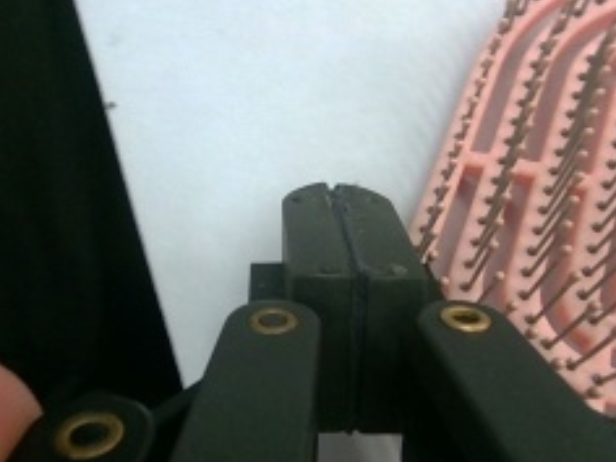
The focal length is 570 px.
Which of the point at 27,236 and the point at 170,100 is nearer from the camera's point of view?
the point at 170,100

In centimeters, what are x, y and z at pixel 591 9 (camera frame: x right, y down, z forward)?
(7.0, -5.5, 14.3)

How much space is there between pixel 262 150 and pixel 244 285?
0.114 ft

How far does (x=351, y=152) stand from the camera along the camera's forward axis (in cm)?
13.1

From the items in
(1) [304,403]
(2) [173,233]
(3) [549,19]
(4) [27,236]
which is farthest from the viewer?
(4) [27,236]

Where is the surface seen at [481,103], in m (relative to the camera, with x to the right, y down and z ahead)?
(0.040, -0.029, 0.132)

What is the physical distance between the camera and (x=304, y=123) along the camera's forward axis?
0.440 feet

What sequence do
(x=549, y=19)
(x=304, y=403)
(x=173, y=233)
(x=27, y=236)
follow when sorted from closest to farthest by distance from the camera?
(x=304, y=403) → (x=173, y=233) → (x=549, y=19) → (x=27, y=236)

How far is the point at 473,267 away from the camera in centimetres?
10.8

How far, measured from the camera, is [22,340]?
0.246 meters

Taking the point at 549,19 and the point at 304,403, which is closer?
the point at 304,403

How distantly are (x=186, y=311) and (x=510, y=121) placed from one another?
84 millimetres

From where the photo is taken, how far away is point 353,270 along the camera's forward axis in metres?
0.084

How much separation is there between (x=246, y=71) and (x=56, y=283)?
0.161 meters

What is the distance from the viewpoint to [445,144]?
0.130 meters

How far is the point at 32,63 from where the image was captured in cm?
25.7

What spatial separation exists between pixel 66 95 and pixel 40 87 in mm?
12

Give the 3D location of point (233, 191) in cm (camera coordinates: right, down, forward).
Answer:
(-1.7, -0.9, 12.7)

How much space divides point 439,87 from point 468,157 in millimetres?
21

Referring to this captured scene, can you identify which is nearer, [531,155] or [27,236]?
[531,155]

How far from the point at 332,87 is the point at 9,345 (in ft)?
0.633

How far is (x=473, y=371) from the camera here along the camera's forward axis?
6.5 cm

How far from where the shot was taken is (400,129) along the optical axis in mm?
133
